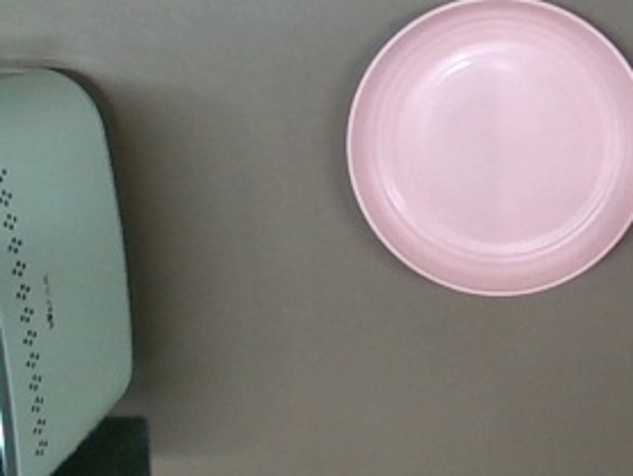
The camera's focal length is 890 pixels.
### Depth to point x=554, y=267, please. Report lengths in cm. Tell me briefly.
From where the picture was taken, point x=554, y=267 is about 58.7 cm away.

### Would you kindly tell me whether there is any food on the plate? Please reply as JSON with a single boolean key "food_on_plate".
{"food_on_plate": false}

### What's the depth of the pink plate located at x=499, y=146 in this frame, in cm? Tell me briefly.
From the lens, the pink plate located at x=499, y=146 is about 58.1 cm away.

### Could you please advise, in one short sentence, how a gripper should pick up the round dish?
Grip it gently by the rim and keep it level, as it may be breakable.

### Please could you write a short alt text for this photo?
Pink plate and pale green object on a grey-brown surface

